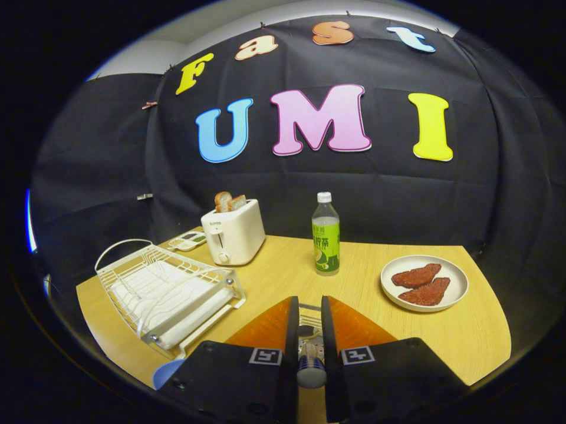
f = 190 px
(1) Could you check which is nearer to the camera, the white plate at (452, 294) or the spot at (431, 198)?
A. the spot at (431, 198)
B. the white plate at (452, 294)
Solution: B.
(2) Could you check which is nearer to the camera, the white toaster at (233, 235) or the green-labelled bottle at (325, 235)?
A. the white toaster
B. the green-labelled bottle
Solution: B.
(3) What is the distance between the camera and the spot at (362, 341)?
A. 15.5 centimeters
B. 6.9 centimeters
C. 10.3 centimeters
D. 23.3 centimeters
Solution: B.
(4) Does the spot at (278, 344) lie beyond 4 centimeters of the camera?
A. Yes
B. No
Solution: A.
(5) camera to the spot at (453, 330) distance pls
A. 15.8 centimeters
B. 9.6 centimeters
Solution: A.
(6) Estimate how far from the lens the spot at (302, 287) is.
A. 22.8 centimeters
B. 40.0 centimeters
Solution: B.
